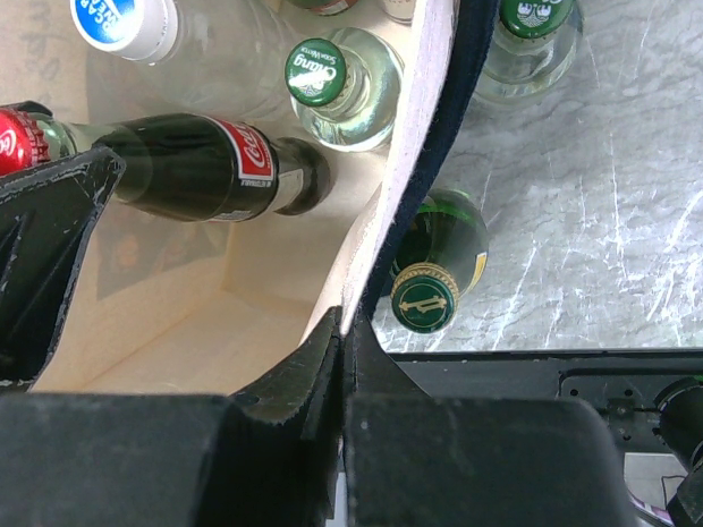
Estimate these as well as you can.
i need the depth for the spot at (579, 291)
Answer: 34.4 centimetres
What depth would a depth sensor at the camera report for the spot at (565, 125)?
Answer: 31.8 centimetres
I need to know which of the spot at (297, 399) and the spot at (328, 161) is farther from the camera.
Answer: the spot at (328, 161)
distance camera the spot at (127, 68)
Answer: 22.7 centimetres
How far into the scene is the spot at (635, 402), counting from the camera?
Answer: 34.6 centimetres
